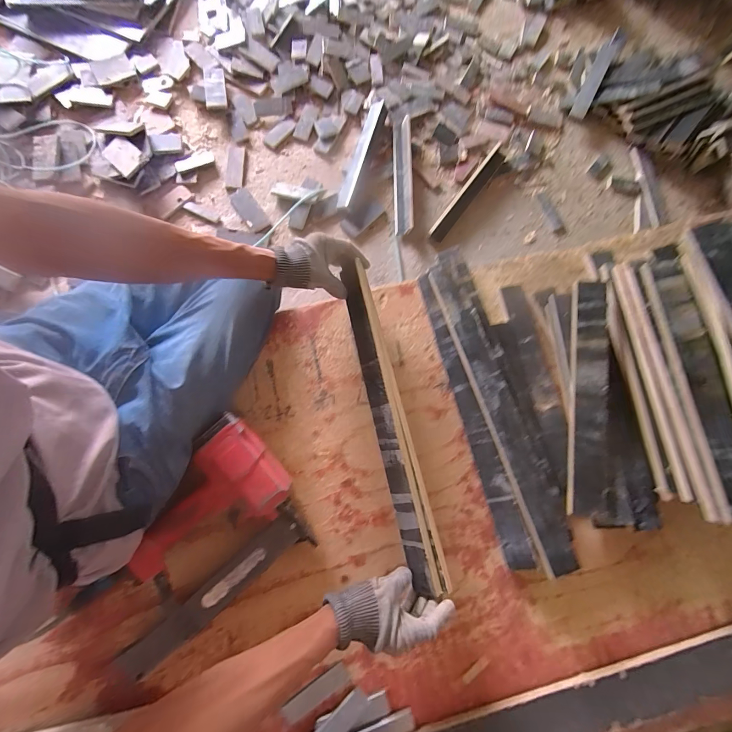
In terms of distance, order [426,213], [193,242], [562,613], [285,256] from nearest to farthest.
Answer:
[193,242] → [285,256] → [562,613] → [426,213]

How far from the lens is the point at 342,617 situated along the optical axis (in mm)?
410

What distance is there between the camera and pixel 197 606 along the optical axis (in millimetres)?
497

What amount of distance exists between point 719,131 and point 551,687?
2258 millimetres

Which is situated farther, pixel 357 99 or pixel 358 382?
pixel 357 99

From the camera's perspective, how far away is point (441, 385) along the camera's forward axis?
0.601 m

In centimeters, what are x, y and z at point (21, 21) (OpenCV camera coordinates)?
(-167.7, -168.0, 164.0)

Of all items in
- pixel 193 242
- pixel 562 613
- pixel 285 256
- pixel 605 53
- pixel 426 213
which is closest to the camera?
pixel 193 242

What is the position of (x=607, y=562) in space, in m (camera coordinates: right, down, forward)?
(0.396, 0.321, 0.552)

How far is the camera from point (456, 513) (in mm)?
558

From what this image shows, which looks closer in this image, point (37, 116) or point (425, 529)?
point (425, 529)

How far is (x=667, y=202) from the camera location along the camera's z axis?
1.530 metres

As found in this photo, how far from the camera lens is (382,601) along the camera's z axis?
0.427 meters

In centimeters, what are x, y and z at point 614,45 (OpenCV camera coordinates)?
(120.5, -155.7, 163.3)

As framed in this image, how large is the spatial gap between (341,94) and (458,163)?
63.3 cm

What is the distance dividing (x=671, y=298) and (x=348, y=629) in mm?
649

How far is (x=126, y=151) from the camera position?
1462 mm

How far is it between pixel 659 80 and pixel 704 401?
6.088ft

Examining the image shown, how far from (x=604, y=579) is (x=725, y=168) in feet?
6.462

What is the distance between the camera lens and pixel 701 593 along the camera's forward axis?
550mm

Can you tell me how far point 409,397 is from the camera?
598 mm

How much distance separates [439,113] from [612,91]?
0.806 meters

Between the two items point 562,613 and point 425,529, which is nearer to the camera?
point 425,529
